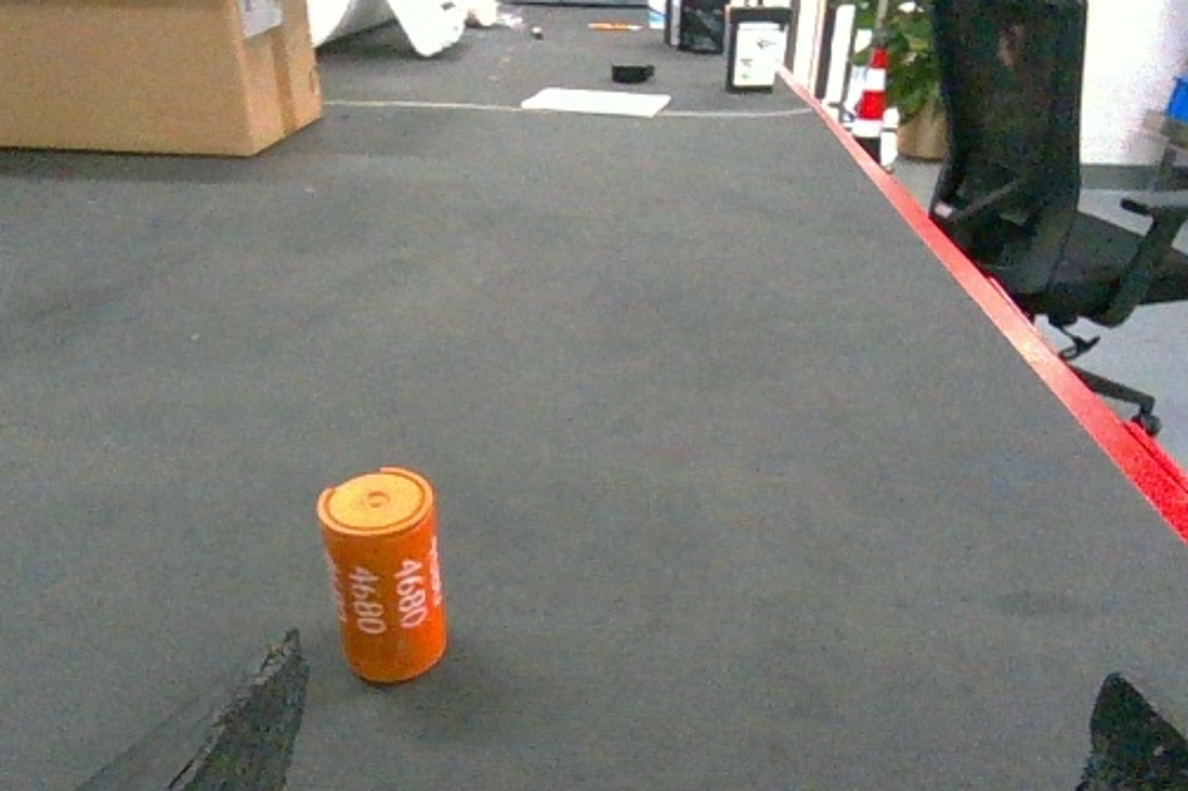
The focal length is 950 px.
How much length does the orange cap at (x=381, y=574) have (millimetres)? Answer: 89 mm
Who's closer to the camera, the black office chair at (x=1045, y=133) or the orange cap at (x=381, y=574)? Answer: the orange cap
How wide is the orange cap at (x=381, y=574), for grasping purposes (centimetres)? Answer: 4.3 cm
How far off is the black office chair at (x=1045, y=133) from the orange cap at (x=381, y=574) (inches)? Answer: 71.7 in
